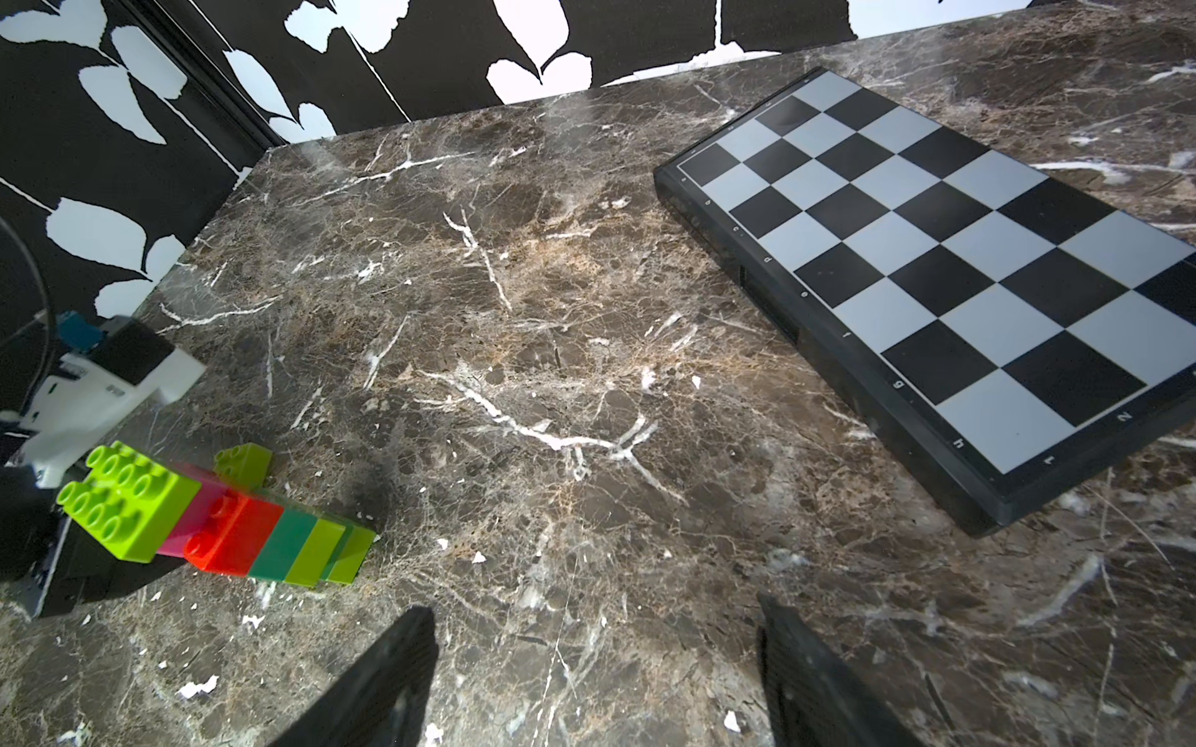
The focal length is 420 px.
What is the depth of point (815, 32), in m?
0.395
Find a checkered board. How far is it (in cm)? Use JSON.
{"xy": [990, 297], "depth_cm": 19.9}
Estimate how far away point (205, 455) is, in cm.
37.0
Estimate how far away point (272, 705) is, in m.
0.246
